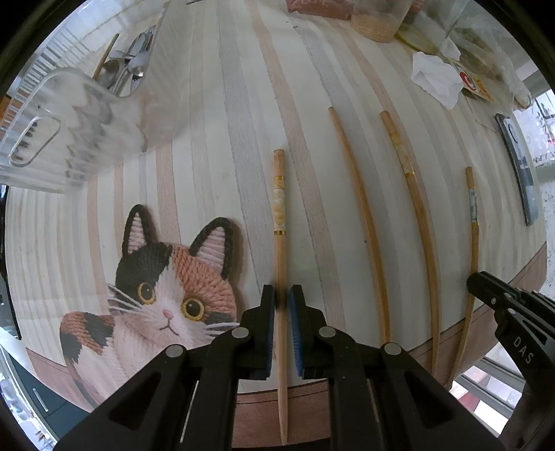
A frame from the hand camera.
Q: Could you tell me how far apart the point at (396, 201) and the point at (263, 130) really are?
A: 10.5 cm.
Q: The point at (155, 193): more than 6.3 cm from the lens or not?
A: Yes.
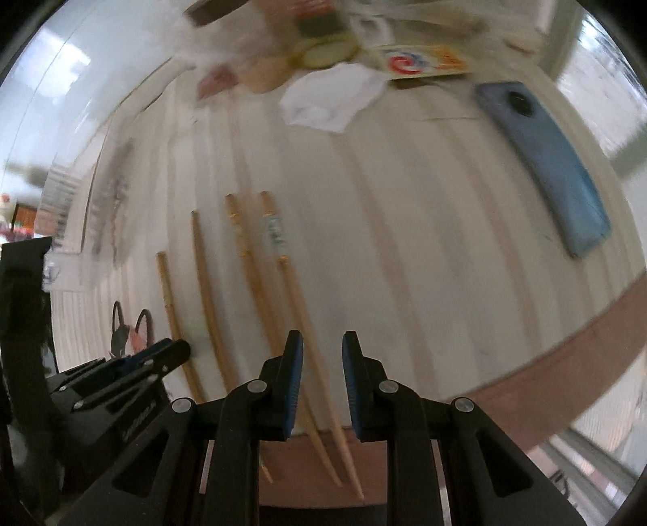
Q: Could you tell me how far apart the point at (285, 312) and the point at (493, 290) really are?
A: 13.5 cm.
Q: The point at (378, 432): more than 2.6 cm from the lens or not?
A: Yes.
